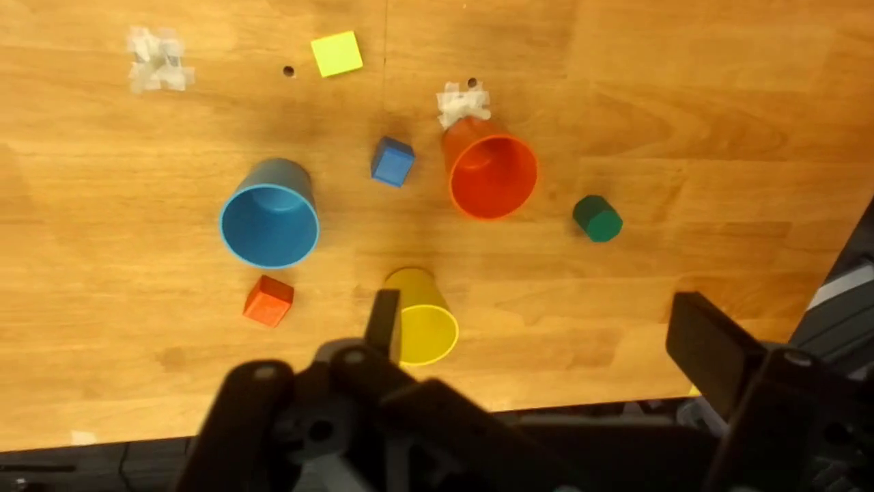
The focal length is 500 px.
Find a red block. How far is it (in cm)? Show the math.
Position in the image: (271, 296)
Endpoints: (260, 322), (278, 281)
Size in pixels = sqrt((278 - 260)^2 + (322 - 281)^2) = 45 px
Physical size: about 4.5 cm
Depth = focal length * physical size / size in pixels = 500 * 4.5 / 45 = 50.0 cm
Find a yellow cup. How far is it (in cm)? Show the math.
Position in the image: (429, 325)
Endpoints: (412, 268), (433, 362)
Size in pixels = sqrt((433 - 412)^2 + (362 - 268)^2) = 96 px
Physical size: about 10.0 cm
Depth = focal length * physical size / size in pixels = 500 * 10.0 / 96 = 52.1 cm
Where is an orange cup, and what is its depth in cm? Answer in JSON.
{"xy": [489, 158], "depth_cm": 48.9}
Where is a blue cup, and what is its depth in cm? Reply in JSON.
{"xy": [268, 223], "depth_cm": 46.1}
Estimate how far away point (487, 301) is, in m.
0.591
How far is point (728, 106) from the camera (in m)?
0.509
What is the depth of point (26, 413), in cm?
56.4
